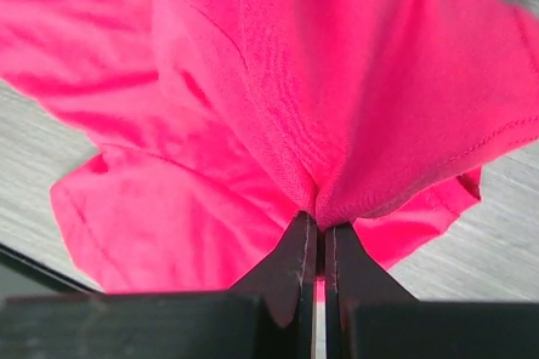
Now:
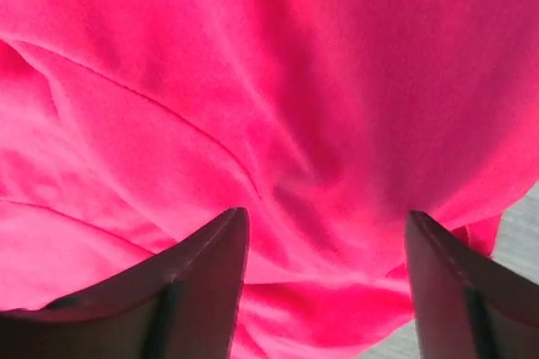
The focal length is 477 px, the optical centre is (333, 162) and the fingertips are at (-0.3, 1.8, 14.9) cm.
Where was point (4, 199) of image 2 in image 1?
[143, 151]
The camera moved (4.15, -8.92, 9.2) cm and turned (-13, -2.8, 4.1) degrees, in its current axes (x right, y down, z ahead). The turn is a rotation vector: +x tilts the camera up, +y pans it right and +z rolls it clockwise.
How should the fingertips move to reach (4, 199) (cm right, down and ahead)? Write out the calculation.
In image 1: (143, 151)
Lens distortion: small
Corrected for the turn = (143, 151) rotated by (13, 2.8, -4.1) degrees = (160, 55)
Disparity in x = 160 - 4 = 156 px
Pixels from centre = 160 - 333 = -173 px
Depth = (focal length × move right - pixels from centre × move ahead) / disparity = (477 × 4.15 - (-173) × 9.2) / 156 = (1979.55 - (-1591.6)) / 156 = 3571.15 / 156 = 22.9 cm
Right of the camera ≈ -16.0 cm
Down from the camera ≈ 1.8 cm
Offset = (right, down, depth) - fingertips = (-16.0, 1.8, 22.9) - (-0.3, 1.8, 14.9) = (-15.7, 0.0, 8.0) cm
If I closed now, would that point be between the fingertips? no
